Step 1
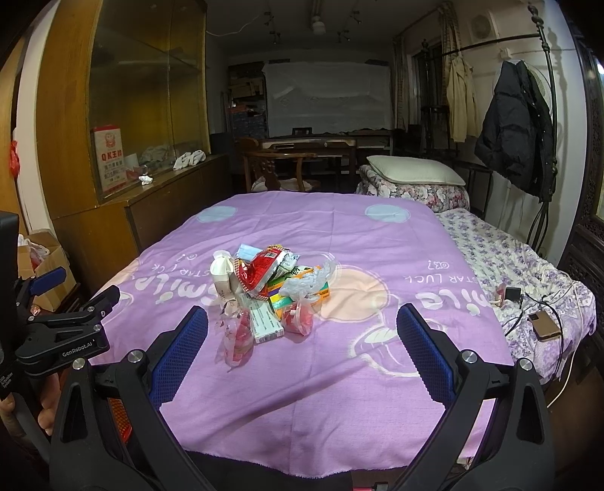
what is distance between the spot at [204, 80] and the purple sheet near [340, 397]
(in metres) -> Approx. 1.926 m
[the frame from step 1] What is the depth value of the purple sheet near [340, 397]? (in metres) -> Approx. 0.239 m
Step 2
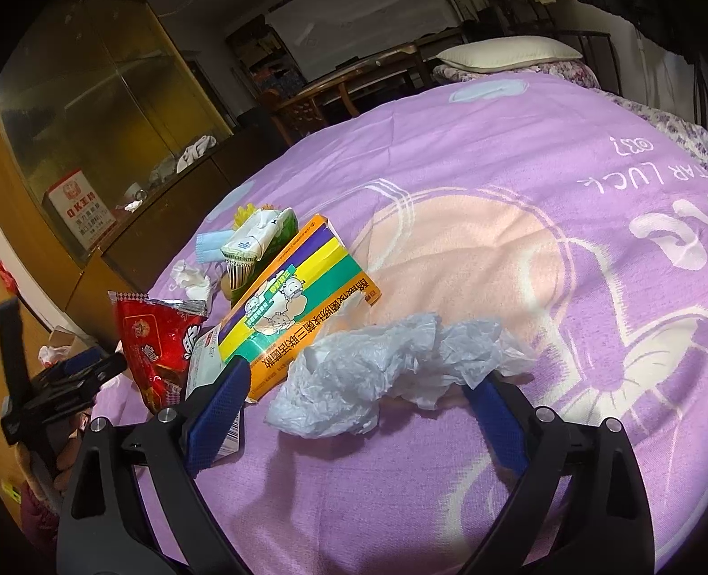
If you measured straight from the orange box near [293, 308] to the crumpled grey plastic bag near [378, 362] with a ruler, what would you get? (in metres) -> Approx. 0.073 m
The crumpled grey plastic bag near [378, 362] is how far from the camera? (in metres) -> Approx. 0.092 m
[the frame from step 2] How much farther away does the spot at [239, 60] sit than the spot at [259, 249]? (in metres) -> Approx. 2.152 m
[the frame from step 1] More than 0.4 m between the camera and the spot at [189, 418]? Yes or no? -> No
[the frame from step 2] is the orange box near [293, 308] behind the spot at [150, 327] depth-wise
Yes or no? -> No
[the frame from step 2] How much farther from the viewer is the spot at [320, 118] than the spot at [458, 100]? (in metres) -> Approx. 0.665 m
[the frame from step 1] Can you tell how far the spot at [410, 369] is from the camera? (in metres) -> Approx. 0.257 m
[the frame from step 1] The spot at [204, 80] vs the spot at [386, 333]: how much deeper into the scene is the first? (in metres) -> Approx. 0.992 m
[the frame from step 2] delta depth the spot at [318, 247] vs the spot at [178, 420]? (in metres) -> Approx. 0.085 m
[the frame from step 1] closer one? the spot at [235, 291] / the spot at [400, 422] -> The spot at [400, 422]
